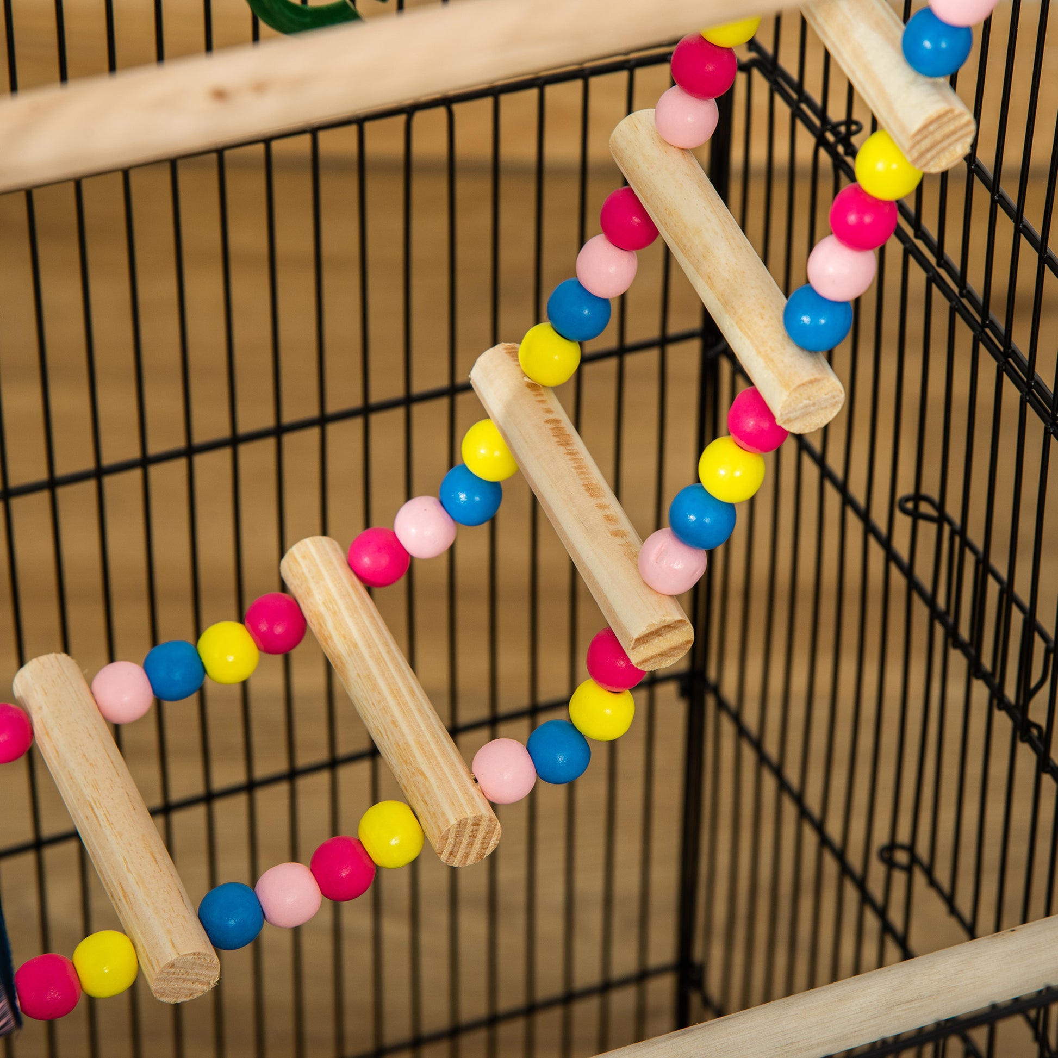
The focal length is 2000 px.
<question>delta depth the pink bead @ (288, 895) vs the yellow bead @ (884, 168)?</question>
<answer>8.6 cm</answer>
<question>Need depth of the plastic round ball bead @ (231, 915) from the camera.</question>
<answer>48.4 cm</answer>
<question>Which one is deeper in the image, pixel (304, 620) or the magenta bead @ (862, 219)?</question>
<answer>pixel (304, 620)</answer>
<question>Give me the range from the camera to pixel (230, 126).</question>
<answer>33.3 cm</answer>
